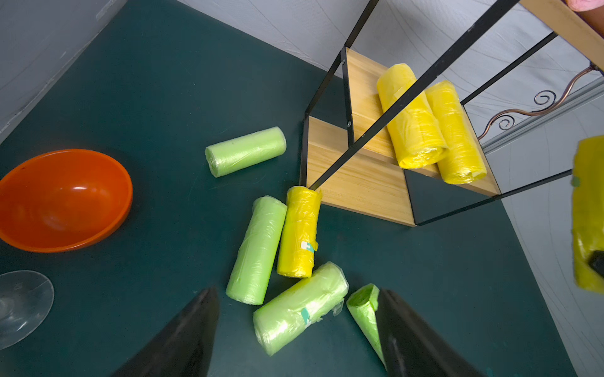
Using pixel coordinates with the origin at the top-left corner, does the light green roll located at x=299, y=308 have a larger x value than the outermost yellow roll located at x=462, y=168?
no

If this photo were printed and then turned round through a half circle, which side would the orange bowl located at x=66, y=194 be on, right or left?
right

To find the light green roll located at x=299, y=308 in the image after spotting the outermost yellow roll located at x=462, y=168, should I look right or left?
left

